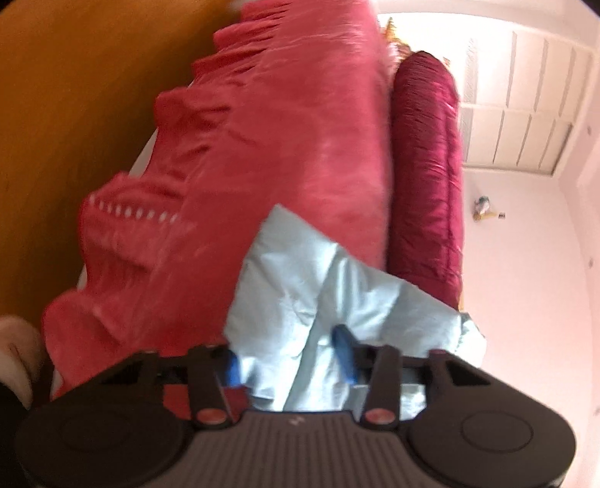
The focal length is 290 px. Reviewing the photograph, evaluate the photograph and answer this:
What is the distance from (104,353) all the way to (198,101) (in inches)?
11.27

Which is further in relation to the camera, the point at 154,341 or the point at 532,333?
the point at 532,333

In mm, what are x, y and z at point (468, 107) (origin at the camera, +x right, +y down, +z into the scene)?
(1447, -1207, 1960)

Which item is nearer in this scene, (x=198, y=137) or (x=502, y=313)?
(x=198, y=137)

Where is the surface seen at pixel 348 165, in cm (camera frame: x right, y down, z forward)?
(3.8, -6.2, 21.7)

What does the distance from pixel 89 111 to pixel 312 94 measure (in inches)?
14.48

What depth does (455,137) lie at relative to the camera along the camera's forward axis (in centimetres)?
27.7

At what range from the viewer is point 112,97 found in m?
0.373

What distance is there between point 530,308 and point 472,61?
201.4 centimetres

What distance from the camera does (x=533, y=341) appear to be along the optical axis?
5.260 feet

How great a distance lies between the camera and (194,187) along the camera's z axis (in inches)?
8.67

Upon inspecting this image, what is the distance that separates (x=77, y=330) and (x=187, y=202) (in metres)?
0.143

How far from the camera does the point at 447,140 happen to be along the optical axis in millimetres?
265

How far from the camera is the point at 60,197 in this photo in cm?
32.4

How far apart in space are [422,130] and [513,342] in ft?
7.410

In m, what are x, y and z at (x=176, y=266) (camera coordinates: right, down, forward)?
(-0.085, 0.015, 0.185)

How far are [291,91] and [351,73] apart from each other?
0.269 ft

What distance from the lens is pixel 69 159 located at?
1.067ft

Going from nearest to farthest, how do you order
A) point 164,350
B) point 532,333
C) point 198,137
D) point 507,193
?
point 164,350 < point 198,137 < point 532,333 < point 507,193

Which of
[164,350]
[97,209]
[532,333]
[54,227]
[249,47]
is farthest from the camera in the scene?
[532,333]

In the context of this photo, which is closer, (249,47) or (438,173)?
(438,173)

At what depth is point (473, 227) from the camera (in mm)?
2249

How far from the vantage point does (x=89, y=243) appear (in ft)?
0.713
